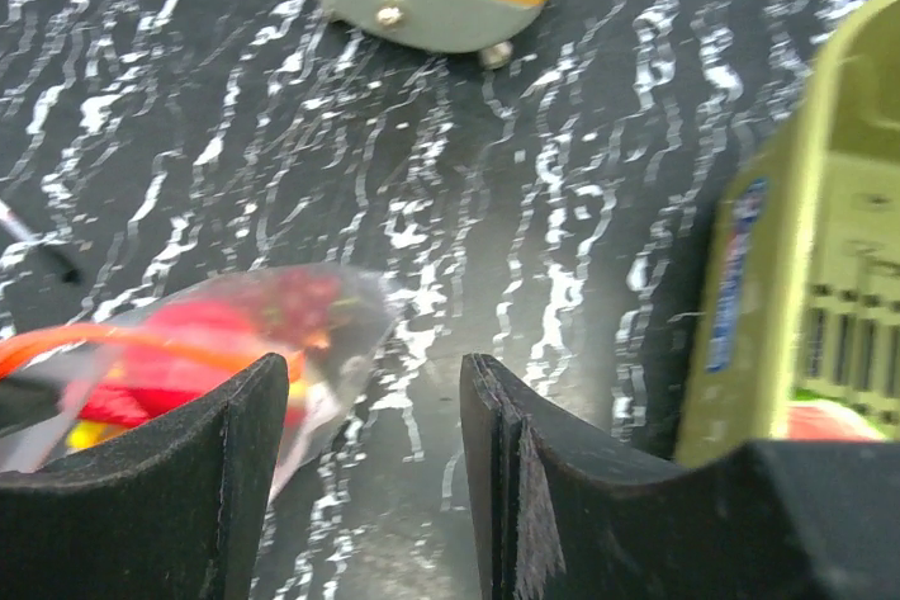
how far to the olive-green bin at (777, 283) from the fingertips
(in cm) A rough figure will do. -> 21 centimeters
